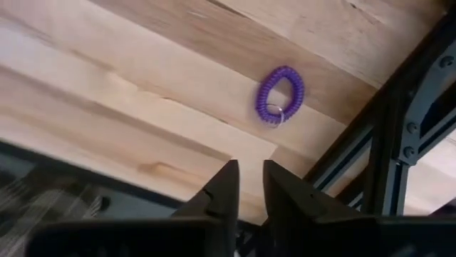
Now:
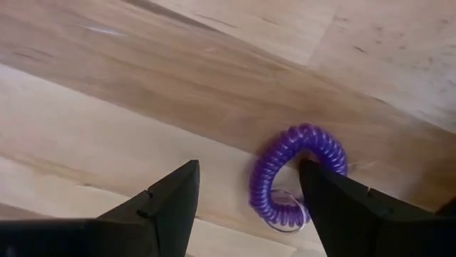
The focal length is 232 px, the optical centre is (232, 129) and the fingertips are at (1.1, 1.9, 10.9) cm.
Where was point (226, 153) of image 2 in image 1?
[245, 81]
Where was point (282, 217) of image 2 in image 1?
[271, 118]
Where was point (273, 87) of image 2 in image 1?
[271, 47]
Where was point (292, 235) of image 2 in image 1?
[275, 131]
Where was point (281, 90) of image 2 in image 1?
[275, 49]
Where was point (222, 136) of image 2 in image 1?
[244, 71]
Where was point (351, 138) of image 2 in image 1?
[307, 76]
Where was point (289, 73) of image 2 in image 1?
[279, 40]
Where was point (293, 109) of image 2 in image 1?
[280, 59]
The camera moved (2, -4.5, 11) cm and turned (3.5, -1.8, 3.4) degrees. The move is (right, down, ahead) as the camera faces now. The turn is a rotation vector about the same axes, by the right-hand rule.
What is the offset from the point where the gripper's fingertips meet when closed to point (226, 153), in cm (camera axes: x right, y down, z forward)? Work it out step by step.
In image 1: (245, 81)
Lens distortion: small
With the camera's turn undone = (245, 81) rotated by (-3.5, 1.8, -3.4) degrees = (250, 95)
Parallax in y = 95 − 153 = -58 px
Pixels from centre = 95 − 129 = -34 px
Depth = (focal length × move down − pixels from centre × move ahead) / parallax = (232 × (-4.5) − (-34) × 11) / (-58) = (-1044 − (-374)) / (-58) = -670 / (-58) = 11.6 cm
Right of the camera = (x − centre x) × depth / focal length = (226 − 232) × 11.6 / 232 = -0.3 cm
Down from the camera = (y − centre y) × depth / focal length = (153 − 129) × 11.6 / 232 = 1.2 cm
Offset = (right, down, depth) − fingertips = (-0.3, 1.2, 11.6) − (1.1, 1.9, 10.9) = (-1.4, -0.7, 0.7) cm
Would the fingertips close on that exact spot? maybe
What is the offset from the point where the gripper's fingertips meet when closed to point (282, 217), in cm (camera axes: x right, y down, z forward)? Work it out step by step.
In image 1: (271, 118)
Lens distortion: small
With the camera's turn undone = (271, 118) rotated by (-3.5, 1.8, -3.4) degrees = (278, 130)
Parallax in y = 130 − 217 = -87 px
Pixels from centre = 130 − 129 = 1 px
Depth = (focal length × move down − pixels from centre × move ahead) / parallax = (232 × (-4.5) − 1 × 11) / (-87) = (-1044 − 11) / (-87) = -1055 / (-87) = 12.1 cm
Right of the camera = (x − centre x) × depth / focal length = (282 − 232) × 12.1 / 232 = 2.6 cm
Down from the camera = (y − centre y) × depth / focal length = (217 − 129) × 12.1 / 232 = 4.6 cm
Offset = (right, down, depth) − fingertips = (2.6, 4.6, 12.1) − (1.1, 1.9, 10.9) = (1.5, 2.7, 1.2) cm
Would the fingertips close on that exact spot? no
